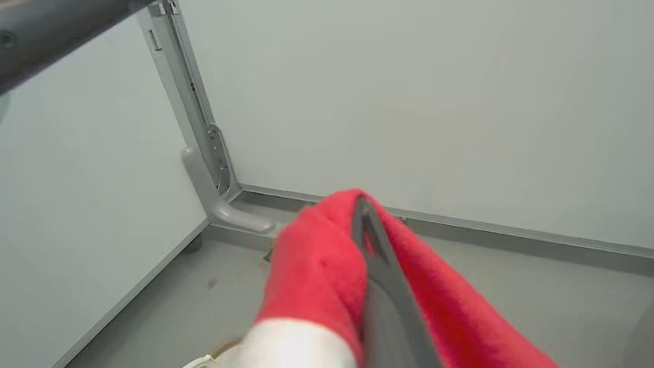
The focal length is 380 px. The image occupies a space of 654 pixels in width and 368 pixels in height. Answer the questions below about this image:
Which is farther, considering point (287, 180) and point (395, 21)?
point (287, 180)

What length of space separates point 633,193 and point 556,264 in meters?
0.193

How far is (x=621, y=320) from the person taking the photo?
1.889 ft

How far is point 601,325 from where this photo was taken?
575mm

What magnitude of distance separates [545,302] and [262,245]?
56.4 centimetres

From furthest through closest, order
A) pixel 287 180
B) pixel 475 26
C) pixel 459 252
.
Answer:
pixel 287 180 > pixel 459 252 > pixel 475 26

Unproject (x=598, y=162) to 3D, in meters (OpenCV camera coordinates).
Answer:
(0.412, -0.033, 0.550)

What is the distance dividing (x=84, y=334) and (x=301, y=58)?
0.581m

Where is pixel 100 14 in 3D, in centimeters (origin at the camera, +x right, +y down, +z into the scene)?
(-8.2, -6.2, 13.3)

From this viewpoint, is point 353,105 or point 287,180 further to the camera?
point 287,180

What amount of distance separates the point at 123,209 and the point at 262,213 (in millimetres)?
361

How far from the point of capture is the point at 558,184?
0.594 meters

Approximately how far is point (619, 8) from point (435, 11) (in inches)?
8.93

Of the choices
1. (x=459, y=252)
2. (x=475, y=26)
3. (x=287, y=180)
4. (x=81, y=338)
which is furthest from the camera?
(x=287, y=180)

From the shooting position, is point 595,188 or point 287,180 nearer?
point 595,188

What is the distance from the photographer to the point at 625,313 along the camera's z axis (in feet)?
1.912

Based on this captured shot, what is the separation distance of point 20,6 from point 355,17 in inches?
20.70

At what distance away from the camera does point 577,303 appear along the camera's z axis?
24.09 inches

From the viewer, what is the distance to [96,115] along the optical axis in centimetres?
56.3

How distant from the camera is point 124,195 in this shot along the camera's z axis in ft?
2.050

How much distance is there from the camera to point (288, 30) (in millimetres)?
638

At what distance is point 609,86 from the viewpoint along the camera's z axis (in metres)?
0.489

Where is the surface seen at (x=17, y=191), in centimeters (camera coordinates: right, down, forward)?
(-40.4, 1.0, 48.2)
